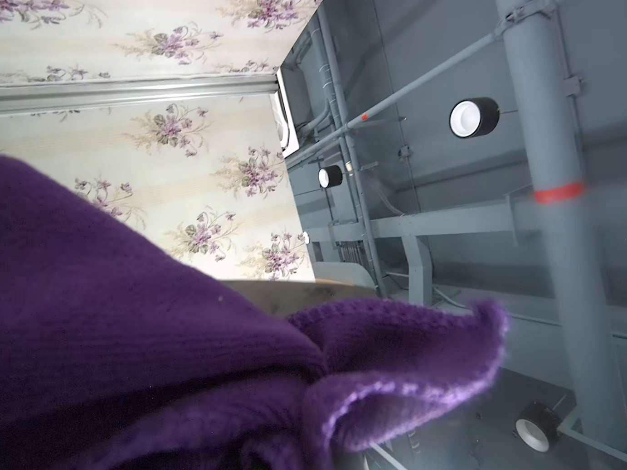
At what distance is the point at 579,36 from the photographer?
5.800 feet

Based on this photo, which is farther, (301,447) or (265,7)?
(265,7)

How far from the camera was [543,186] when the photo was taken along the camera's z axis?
1.333 m

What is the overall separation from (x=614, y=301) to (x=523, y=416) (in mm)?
973

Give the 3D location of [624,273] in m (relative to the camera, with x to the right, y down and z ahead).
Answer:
(1.862, 0.216, 1.853)

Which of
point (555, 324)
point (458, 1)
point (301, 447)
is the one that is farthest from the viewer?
point (458, 1)

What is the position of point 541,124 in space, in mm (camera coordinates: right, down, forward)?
(959, -438, 1282)

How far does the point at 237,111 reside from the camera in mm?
749

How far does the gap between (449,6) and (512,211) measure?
1.651m

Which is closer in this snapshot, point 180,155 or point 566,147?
point 180,155

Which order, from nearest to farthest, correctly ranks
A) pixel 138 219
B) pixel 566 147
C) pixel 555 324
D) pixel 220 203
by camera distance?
pixel 138 219 → pixel 220 203 → pixel 566 147 → pixel 555 324

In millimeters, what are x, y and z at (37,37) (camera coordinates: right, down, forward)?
(-411, -276, 441)

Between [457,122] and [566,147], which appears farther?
[457,122]

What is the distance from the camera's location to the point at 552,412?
1.636 metres

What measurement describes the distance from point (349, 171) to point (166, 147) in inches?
86.79

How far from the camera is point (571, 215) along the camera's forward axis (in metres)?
1.297

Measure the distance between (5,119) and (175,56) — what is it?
32.1 cm

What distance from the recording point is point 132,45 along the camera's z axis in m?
0.516

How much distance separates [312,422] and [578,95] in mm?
2527

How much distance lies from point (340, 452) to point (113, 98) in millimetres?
747

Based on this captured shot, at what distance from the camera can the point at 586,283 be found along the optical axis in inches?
51.99

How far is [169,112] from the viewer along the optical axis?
675mm

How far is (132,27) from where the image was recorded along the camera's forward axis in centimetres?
47.7
